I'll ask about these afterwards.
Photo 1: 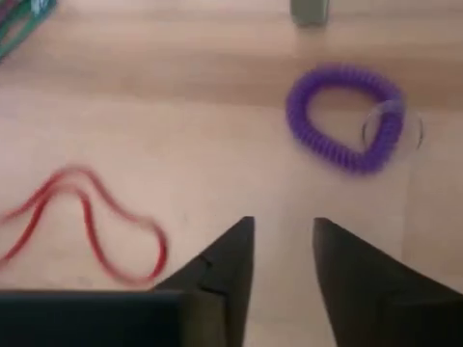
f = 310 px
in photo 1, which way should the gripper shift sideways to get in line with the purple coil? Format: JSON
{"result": "right"}
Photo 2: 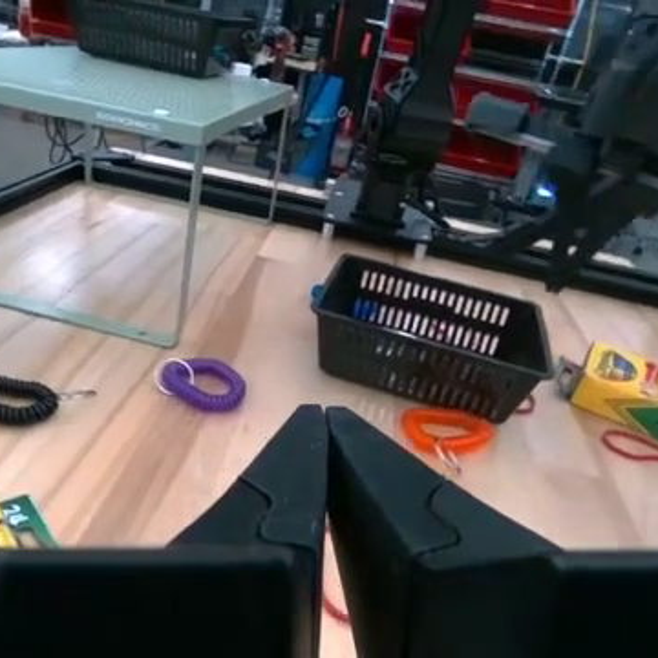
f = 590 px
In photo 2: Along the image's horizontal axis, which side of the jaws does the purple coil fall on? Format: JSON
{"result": "left"}
